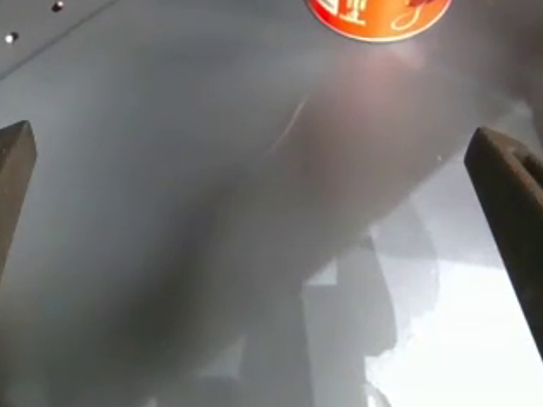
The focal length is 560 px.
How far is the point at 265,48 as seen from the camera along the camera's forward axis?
0.774 ft

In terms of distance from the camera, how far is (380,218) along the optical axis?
0.687 feet

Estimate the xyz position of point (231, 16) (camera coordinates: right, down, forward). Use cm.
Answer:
(-1.7, -8.2, 24.2)

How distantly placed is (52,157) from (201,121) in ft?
0.204

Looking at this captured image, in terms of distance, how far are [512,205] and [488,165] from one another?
0.012 meters

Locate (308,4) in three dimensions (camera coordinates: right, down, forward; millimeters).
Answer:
(16, -86, 241)

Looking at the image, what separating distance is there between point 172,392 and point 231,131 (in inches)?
3.89

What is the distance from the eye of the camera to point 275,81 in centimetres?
23.0

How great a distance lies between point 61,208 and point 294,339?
100 millimetres

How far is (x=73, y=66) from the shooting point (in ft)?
0.773

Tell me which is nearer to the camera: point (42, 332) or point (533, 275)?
point (533, 275)

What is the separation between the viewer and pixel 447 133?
0.221 meters

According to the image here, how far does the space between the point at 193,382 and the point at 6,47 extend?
0.157 metres

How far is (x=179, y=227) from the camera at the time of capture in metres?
0.209

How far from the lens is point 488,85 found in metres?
0.227

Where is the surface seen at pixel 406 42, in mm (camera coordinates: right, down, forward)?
(55, -66, 236)

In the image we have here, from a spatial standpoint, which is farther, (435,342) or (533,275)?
(435,342)

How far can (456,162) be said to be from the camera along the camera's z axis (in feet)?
0.711

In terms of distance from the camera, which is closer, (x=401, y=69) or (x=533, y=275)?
(x=533, y=275)

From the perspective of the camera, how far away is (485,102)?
22.5 cm
